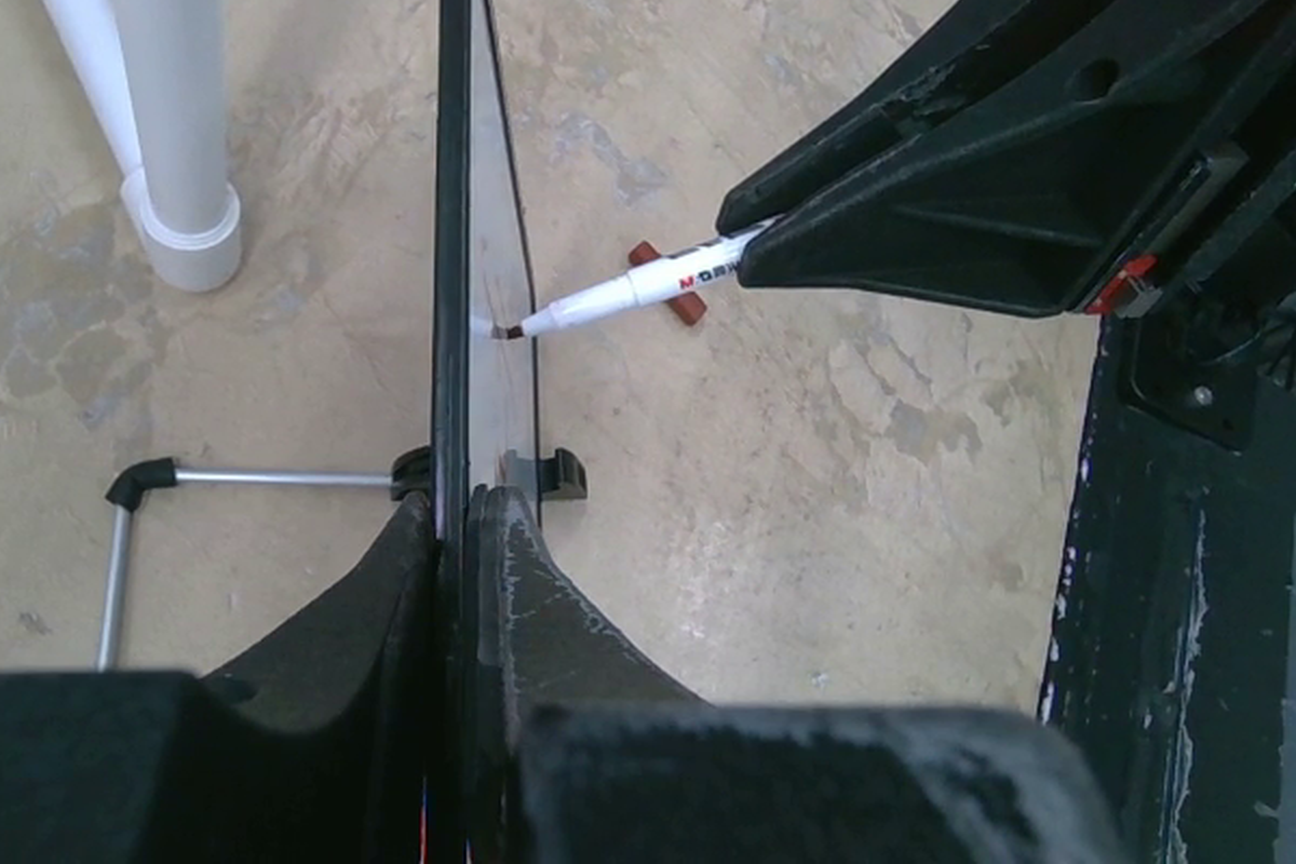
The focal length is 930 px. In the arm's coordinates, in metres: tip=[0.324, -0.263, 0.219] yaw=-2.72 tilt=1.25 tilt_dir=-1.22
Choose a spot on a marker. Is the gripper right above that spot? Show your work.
Marker: at (692, 268)
Going straight down, the gripper lands at: (381, 638)
Offset right in the picture ~ 0.060 m
Offset up in the picture ~ 0.071 m
Picture right, in the arm's axes = (cos(yaw), sin(yaw)) = (cos(-2.72), sin(-2.72)) = (-0.912, -0.409)
Picture up, in the arm's axes = (-sin(yaw), cos(yaw)) = (0.409, -0.912)
Move = offset right * picture right + offset up * picture up = 0.060 * (-0.912, -0.409) + 0.071 * (0.409, -0.912) = (-0.026, -0.089) m
Target = tip + move = (0.324, -0.263) + (-0.026, -0.089) = (0.298, -0.352) m
Distance to move = sqrt((-0.026)**2 + (-0.089)**2) = 0.093 m
Lined up (within 0.02 m)? 0.093 >= 0.02, so no
